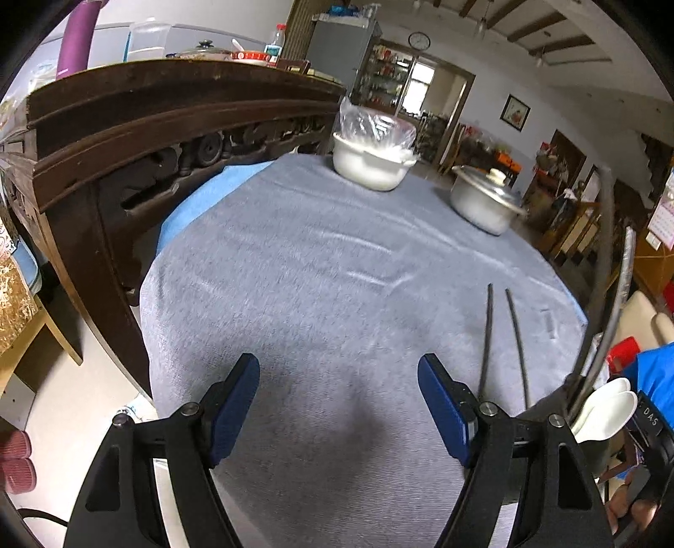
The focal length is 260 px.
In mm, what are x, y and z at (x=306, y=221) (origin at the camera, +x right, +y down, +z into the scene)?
(-40, -90, 337)

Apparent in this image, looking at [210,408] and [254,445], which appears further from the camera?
[254,445]

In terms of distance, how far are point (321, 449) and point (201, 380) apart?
0.314ft

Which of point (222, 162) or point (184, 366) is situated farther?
point (222, 162)

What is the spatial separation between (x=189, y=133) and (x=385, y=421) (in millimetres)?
394

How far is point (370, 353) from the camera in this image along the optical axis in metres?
0.22

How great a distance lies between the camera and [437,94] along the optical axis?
3421 millimetres

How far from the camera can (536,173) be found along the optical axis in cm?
342.5

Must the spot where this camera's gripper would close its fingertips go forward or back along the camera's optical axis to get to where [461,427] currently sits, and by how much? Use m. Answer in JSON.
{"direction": "back", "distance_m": 0.064}

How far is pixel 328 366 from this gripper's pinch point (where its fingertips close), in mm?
71

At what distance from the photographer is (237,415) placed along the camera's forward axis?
0.08 meters

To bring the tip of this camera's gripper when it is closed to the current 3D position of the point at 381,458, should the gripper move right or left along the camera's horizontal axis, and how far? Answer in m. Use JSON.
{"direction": "right", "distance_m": 0.032}

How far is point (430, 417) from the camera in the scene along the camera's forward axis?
0.602 ft

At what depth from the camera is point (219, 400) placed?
7.5cm

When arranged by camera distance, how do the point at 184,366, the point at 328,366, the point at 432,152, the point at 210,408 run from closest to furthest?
the point at 210,408, the point at 184,366, the point at 328,366, the point at 432,152

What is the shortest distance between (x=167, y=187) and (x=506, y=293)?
0.54 meters

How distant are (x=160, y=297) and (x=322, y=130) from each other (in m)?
0.84

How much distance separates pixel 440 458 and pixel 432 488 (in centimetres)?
2.6

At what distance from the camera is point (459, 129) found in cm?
350.7

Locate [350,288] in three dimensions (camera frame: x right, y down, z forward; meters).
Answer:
(0.014, -0.001, 0.267)

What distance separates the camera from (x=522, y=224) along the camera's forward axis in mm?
3449

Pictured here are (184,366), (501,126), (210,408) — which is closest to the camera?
(210,408)

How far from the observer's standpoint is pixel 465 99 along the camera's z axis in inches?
124.36

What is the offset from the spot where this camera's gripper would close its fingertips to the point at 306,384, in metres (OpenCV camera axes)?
(-0.022, 0.036, 0.051)

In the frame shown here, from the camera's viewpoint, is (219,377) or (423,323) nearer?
(219,377)

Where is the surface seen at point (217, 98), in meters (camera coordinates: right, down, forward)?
(-0.171, -0.274, 0.267)
